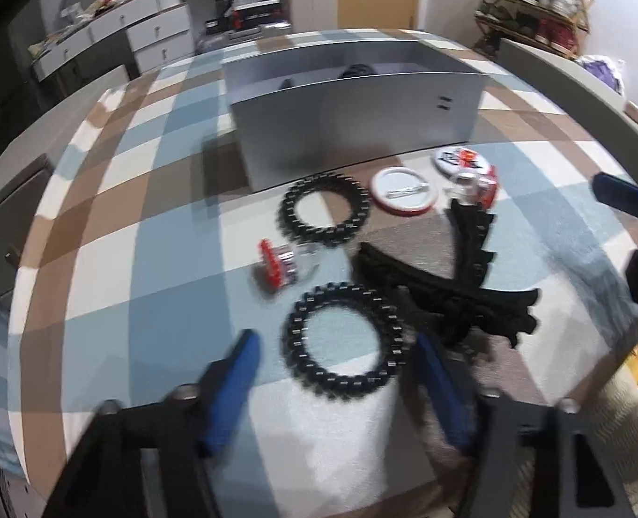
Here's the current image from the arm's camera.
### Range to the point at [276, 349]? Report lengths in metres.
0.123 m.

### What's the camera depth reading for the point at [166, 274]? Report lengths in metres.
0.149 m.

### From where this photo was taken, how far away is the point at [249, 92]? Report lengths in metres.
0.206 m.

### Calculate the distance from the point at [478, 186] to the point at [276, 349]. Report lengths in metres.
0.153 m.

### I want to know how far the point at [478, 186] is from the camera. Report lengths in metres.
0.160 m.

